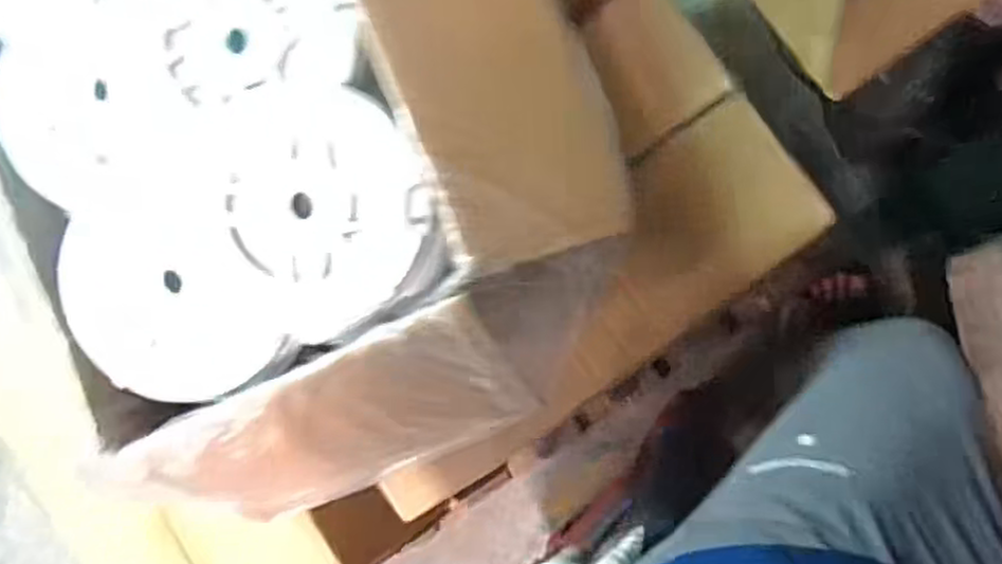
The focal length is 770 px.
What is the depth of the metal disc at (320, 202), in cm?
44.6
